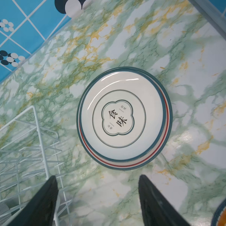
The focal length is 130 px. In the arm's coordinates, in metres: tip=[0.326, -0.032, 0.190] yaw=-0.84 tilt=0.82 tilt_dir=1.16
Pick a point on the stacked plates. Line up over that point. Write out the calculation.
Stacked plates: pixel (123, 117)
Where the gripper would land: (130, 160)
Gap right in the picture ~ -0.011 m
Gap up in the picture ~ 0.078 m
Picture right, in the arm's axes = (cos(yaw), sin(yaw)) = (cos(-0.84), sin(-0.84)) = (0.667, -0.745)
Picture up, in the arm's axes = (-sin(yaw), cos(yaw)) = (0.745, 0.667)
Move = gap right * picture right + gap up * picture up = -0.011 * (0.667, -0.745) + 0.078 * (0.745, 0.667) = (0.051, 0.060) m
Goal = tip + move = (0.326, -0.032) + (0.051, 0.060) = (0.377, 0.028) m
Distance to move = sqrt(0.051**2 + 0.060**2) = 0.079 m
Already lined up (within 0.02 m)? 0.079 >= 0.02, so no
